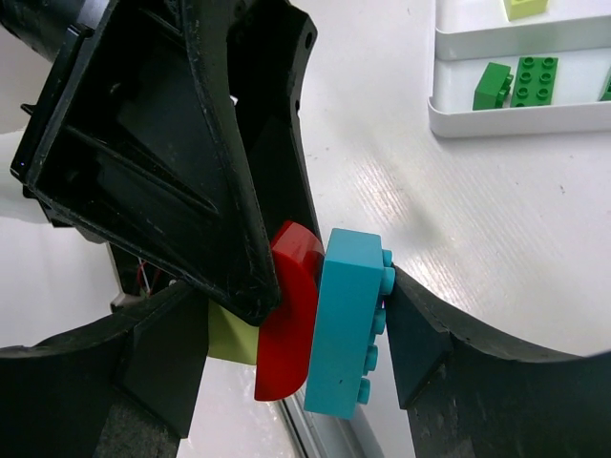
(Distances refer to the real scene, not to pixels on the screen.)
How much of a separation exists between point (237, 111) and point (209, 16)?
0.073 m

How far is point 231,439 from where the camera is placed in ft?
1.106

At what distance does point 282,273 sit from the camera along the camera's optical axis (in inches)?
4.79

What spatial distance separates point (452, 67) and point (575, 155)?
141mm

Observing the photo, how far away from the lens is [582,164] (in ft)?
1.025

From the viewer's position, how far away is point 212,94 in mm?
101

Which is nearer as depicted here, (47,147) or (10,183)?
(47,147)

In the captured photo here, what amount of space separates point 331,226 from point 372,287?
252mm

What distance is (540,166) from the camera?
32.3 cm

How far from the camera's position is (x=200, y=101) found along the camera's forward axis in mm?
101

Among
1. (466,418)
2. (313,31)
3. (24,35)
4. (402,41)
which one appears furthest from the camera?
(402,41)

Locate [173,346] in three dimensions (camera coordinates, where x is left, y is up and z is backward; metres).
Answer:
(0.038, -0.033, -0.100)

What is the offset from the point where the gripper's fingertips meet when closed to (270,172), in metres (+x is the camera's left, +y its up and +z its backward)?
(0.014, 0.043, -0.020)

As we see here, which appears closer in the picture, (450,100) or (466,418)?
(466,418)

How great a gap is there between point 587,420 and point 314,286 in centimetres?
8.6

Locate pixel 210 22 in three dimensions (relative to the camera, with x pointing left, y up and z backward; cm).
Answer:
(2.8, 5.5, -9.9)

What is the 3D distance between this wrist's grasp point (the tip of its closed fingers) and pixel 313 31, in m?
0.114

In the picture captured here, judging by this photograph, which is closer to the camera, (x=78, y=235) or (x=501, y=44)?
(x=501, y=44)

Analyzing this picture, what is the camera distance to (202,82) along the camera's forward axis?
9.8cm

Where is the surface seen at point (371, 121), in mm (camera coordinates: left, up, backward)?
(-60, 109, -389)

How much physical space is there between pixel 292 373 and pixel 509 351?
0.080 metres

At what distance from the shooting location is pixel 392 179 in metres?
0.364

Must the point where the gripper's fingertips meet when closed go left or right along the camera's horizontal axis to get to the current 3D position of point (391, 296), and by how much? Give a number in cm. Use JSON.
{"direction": "right", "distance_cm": 3.3}

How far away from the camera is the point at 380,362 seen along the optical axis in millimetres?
320

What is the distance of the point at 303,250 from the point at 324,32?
0.399 meters

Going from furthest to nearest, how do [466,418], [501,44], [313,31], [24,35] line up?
[501,44]
[313,31]
[24,35]
[466,418]

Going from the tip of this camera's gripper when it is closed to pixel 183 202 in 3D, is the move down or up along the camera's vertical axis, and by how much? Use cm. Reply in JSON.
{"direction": "up", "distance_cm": 2.6}
